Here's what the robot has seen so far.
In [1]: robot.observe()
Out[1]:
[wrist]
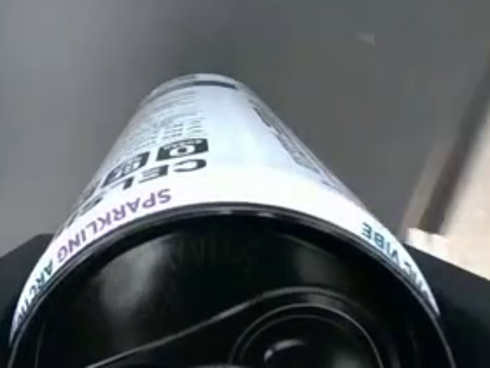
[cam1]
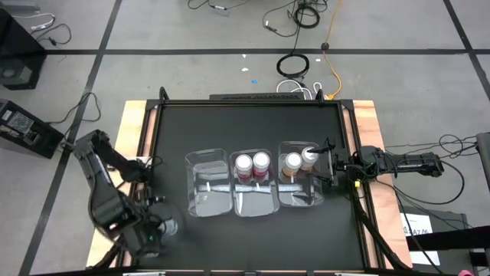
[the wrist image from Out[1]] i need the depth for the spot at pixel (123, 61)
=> The depth is 30.0 cm.
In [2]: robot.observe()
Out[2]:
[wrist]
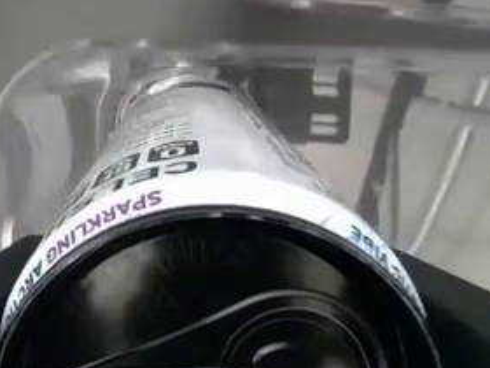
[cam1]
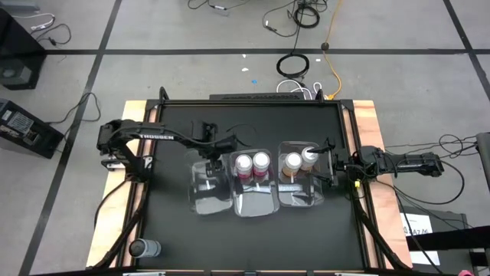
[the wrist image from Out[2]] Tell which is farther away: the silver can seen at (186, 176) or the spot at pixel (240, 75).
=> The spot at pixel (240, 75) is more distant.
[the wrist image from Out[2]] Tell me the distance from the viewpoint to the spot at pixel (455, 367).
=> About 7.9 cm from the camera.
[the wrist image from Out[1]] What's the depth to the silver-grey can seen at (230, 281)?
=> 7.6 cm or so.
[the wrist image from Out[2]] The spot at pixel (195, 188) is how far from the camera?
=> It's roughly 8.2 cm from the lens.
